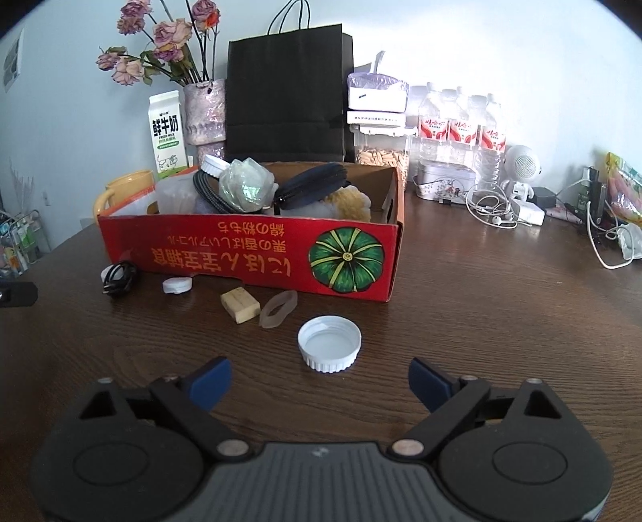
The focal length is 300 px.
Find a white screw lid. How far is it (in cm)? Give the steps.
Pixel: (328, 339)
Opposite edges: (298, 344), (360, 344)
Size in the image = 360 - 298 = 62 px
Actual size ~ 4.0 cm
Distance = focal length * actual size / size in the image = 300 * 4.0 / 62 = 19.4 cm
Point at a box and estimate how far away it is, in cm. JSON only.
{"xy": [304, 254], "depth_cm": 23.7}
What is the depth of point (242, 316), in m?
0.226
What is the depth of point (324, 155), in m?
0.528
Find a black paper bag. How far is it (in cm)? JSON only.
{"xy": [286, 86], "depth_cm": 47.4}
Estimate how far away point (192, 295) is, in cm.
25.8
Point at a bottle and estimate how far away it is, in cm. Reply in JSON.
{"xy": [489, 154], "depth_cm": 48.8}
